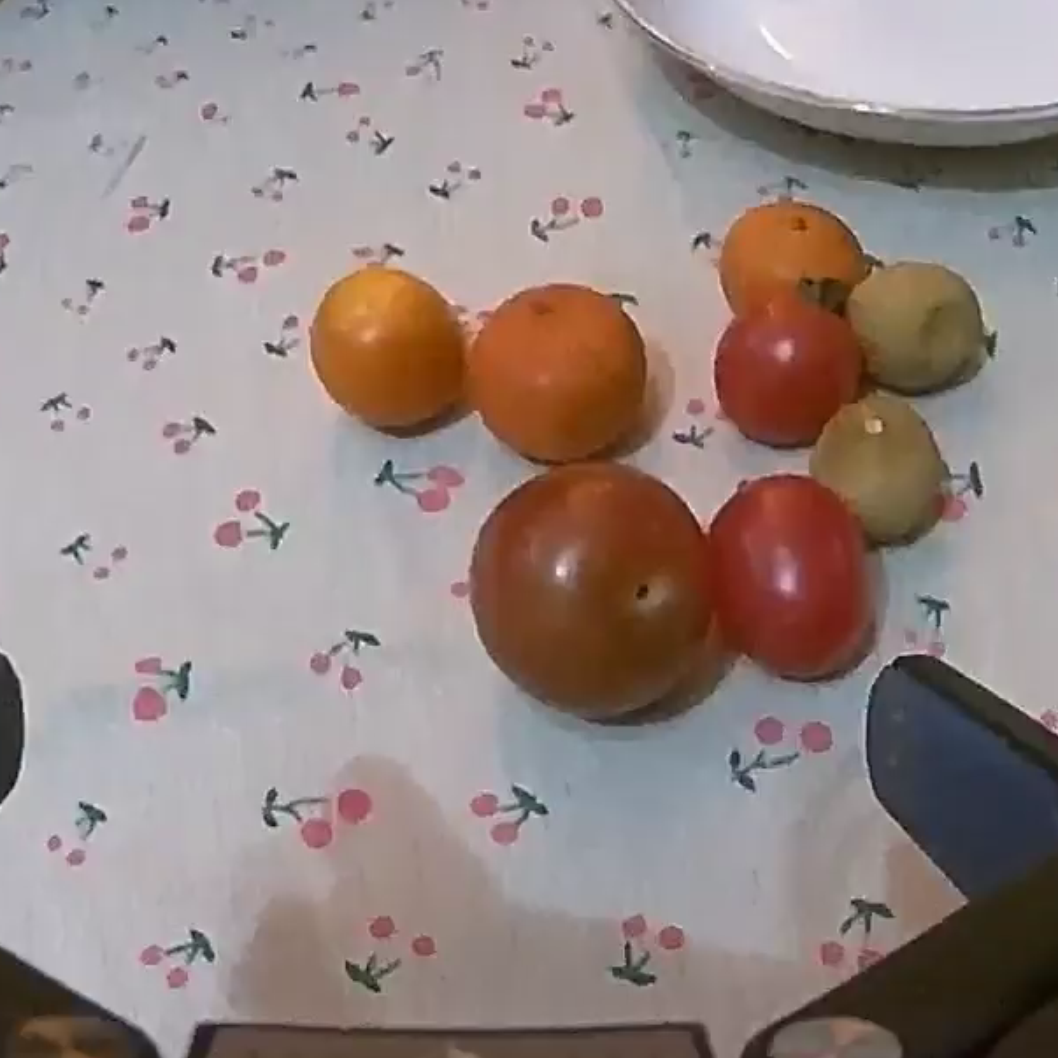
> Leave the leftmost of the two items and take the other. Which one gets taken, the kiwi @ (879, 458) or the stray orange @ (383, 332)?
The kiwi
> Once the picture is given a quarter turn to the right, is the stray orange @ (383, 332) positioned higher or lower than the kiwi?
Higher
